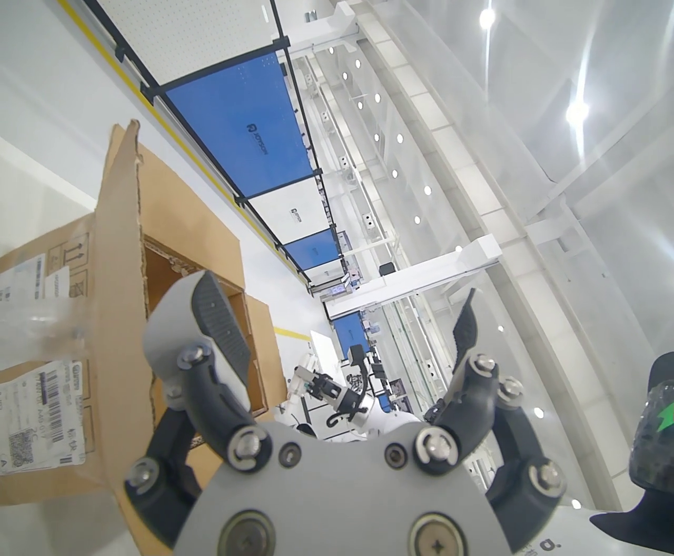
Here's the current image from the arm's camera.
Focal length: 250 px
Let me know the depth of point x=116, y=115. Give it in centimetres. 140.0 centimetres
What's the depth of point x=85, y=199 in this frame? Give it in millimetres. 385 millimetres
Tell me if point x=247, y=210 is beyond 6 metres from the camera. no
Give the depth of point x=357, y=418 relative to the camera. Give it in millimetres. 511 millimetres
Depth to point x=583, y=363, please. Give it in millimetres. 4150 millimetres
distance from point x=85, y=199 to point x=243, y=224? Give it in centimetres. 285.3 centimetres
